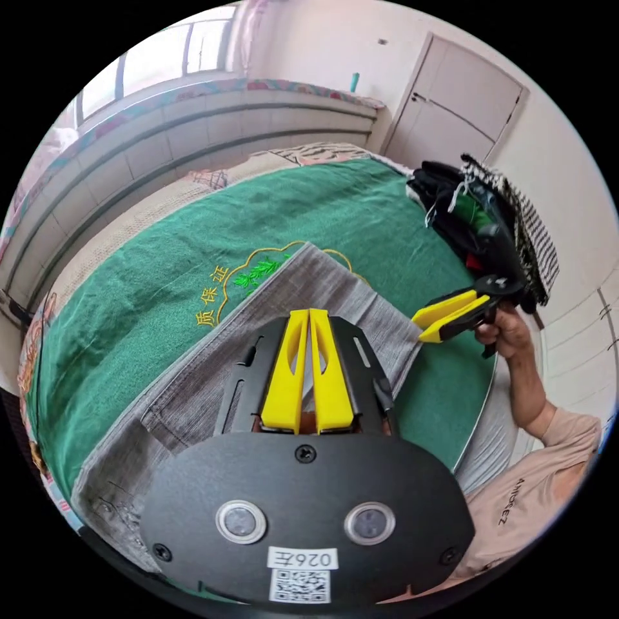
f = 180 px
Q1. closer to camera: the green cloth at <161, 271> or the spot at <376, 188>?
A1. The green cloth at <161, 271>.

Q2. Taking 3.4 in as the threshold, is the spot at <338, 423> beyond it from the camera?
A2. No.

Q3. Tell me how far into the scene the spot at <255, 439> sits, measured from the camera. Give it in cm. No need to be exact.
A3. 5 cm.

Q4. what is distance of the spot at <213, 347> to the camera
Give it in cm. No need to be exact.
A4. 23 cm.

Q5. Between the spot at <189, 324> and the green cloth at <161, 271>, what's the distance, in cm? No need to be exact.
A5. 14 cm.

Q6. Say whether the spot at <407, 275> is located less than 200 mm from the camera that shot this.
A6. No.

